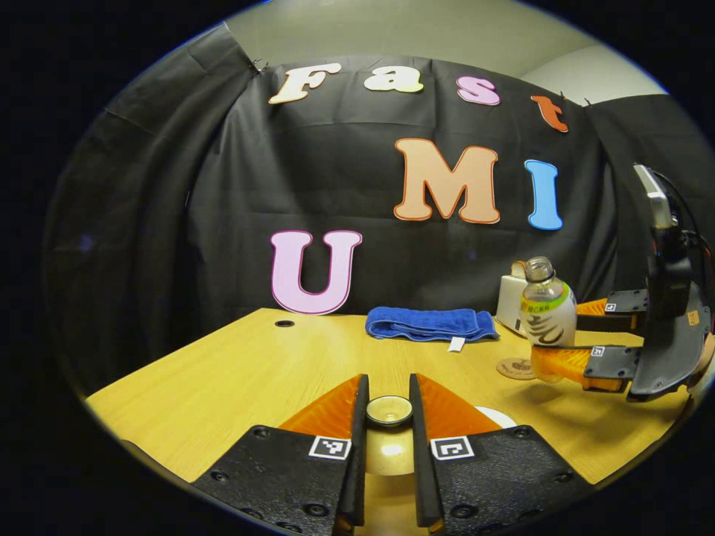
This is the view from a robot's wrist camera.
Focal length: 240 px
<question>From the camera, how far is the wooden table near [250, 372] in centimetres? A rough figure will do.</question>
<answer>The wooden table near [250, 372] sits about 33 centimetres away.</answer>
<question>Which one's further back, the bottle near [547, 313] or the surface at [380, 401]?</question>
<answer>the bottle near [547, 313]</answer>
<question>In this photo, does the teacup lid near [390, 410] lie less than 5 centimetres from the point the shot was taken from?</question>
<answer>No</answer>
